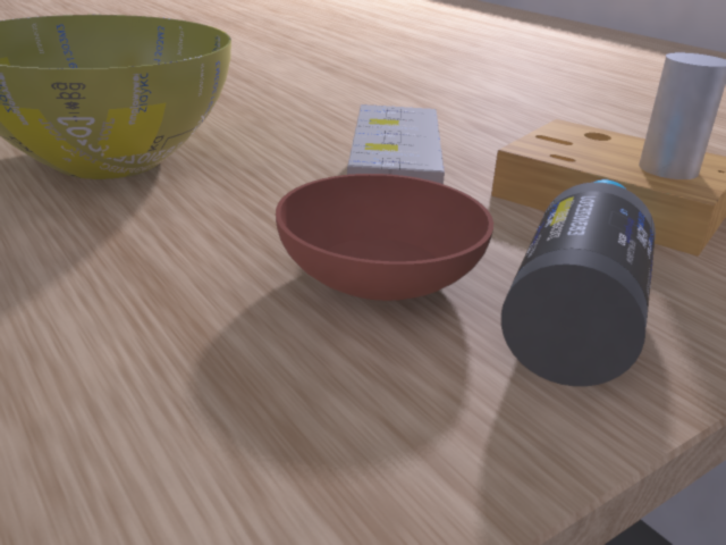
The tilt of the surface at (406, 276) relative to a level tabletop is 79°.
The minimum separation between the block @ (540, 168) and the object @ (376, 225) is 91 millimeters.
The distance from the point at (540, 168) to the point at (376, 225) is 125 millimeters.
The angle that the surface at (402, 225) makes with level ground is 42°.
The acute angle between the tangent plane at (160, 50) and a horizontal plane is 71°.
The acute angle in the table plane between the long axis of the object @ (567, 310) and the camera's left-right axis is 68°.
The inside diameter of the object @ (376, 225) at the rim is 104 millimeters.
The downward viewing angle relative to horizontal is 29°.
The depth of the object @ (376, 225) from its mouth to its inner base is 30 millimeters.
